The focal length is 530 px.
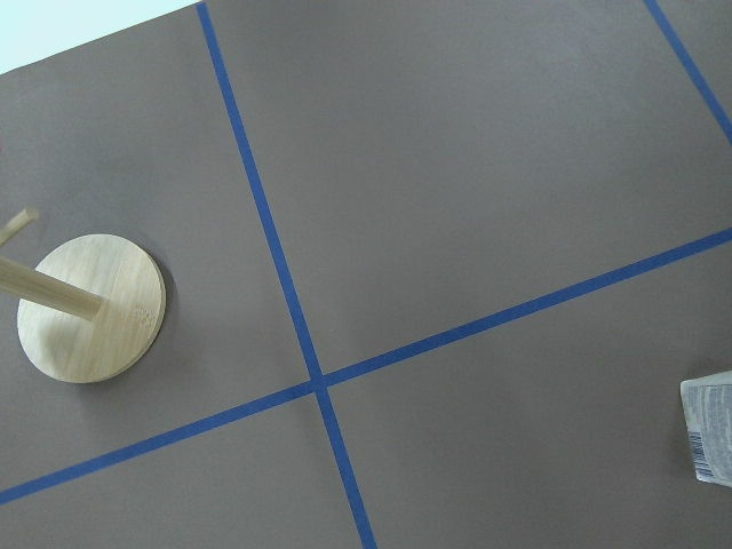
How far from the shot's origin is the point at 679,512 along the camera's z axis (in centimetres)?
38.3

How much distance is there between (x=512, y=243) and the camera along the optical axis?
0.444m

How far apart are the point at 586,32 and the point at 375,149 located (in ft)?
0.736

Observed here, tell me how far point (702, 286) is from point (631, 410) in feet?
0.381

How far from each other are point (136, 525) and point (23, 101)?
0.414 meters

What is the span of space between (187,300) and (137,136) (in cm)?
17.0

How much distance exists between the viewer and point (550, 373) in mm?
415

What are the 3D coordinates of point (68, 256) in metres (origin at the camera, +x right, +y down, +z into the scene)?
(-0.259, -0.018, 0.460)

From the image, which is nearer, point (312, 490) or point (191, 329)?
point (312, 490)

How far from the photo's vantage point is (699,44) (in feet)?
1.566

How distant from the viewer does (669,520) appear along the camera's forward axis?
1.253 ft

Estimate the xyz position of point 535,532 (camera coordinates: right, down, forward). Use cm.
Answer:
(12.3, 18.6, 38.7)

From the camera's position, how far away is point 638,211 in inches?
17.42

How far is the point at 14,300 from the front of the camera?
46.8 centimetres

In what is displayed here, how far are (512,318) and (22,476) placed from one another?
416 mm

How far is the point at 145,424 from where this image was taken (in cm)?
43.0

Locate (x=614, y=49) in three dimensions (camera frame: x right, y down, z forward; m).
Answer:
(0.226, -0.207, 0.483)

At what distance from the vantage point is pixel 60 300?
0.402 metres

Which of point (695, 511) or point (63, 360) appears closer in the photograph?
point (695, 511)

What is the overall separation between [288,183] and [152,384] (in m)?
0.206

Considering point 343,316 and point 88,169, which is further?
point 88,169

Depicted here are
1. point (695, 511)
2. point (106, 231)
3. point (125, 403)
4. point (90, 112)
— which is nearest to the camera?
point (695, 511)

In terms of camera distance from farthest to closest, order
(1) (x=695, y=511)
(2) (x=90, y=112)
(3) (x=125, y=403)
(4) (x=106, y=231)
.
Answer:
(2) (x=90, y=112) > (4) (x=106, y=231) > (3) (x=125, y=403) > (1) (x=695, y=511)
